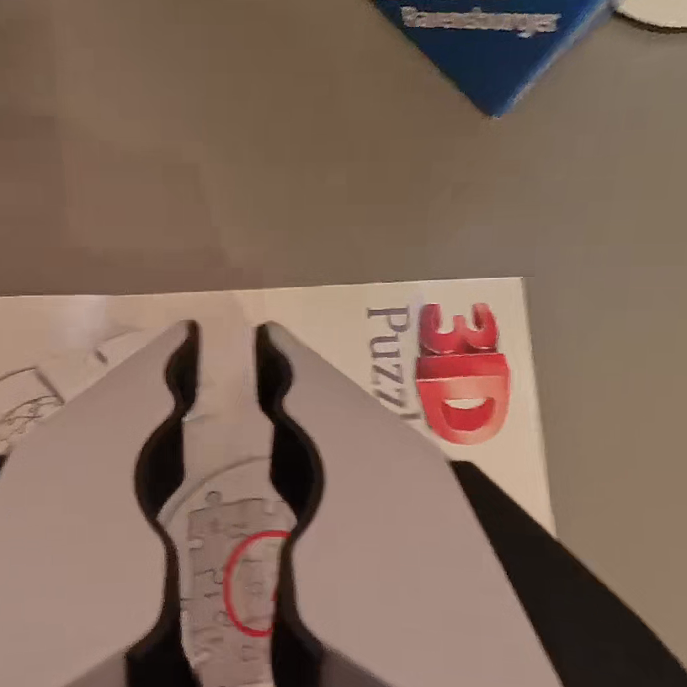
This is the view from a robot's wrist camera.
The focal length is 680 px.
> Estimate how far from the lens the point at (436, 269) is.
The point at (436, 269) sits about 18.8 centimeters away.
> If I'm looking through this camera, how far away is the point at (384, 265)?
18.4 centimeters or so.
> how far away is the point at (348, 312) from the camera in this shot
I'd say 17.9 centimeters.
